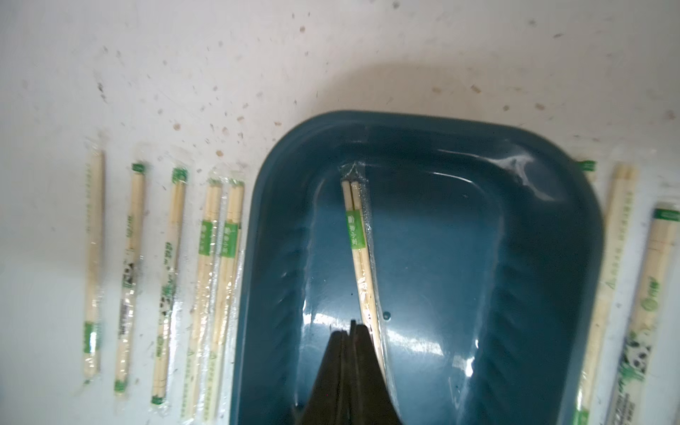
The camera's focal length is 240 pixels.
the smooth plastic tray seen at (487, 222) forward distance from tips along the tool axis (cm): 8.3
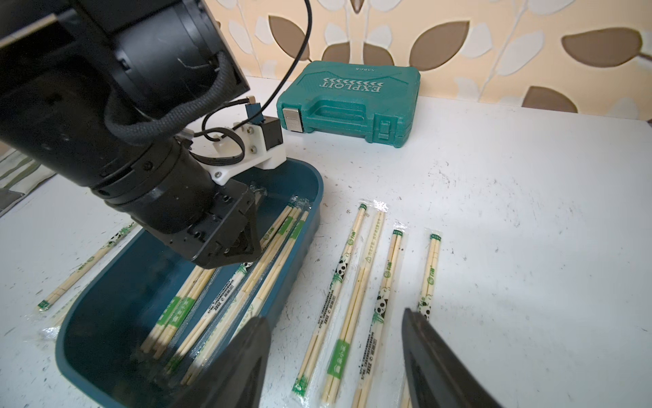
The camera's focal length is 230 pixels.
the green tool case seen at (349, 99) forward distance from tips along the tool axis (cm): 37.4
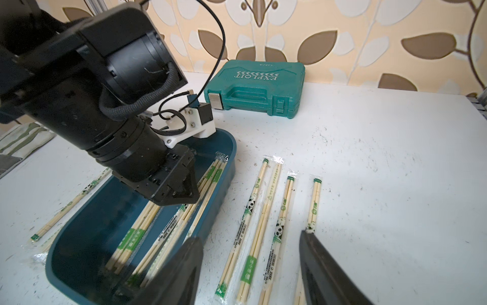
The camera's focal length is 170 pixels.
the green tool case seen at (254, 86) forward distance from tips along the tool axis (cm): 38.6
